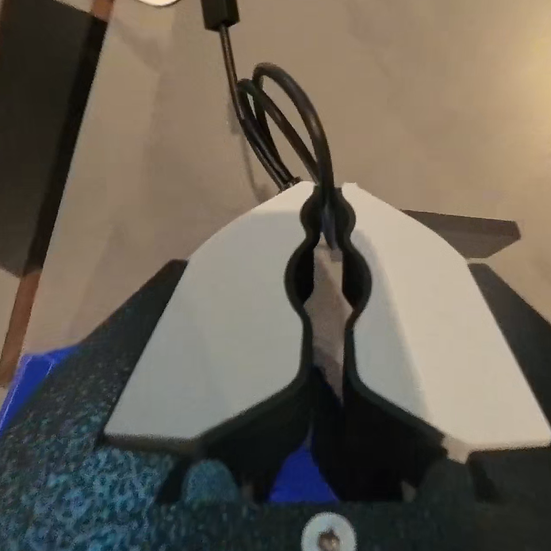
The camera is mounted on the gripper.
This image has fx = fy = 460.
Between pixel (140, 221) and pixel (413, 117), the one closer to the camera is pixel (413, 117).
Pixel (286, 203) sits 0.11 meters from the camera.
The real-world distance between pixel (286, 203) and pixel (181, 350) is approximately 0.05 meters.
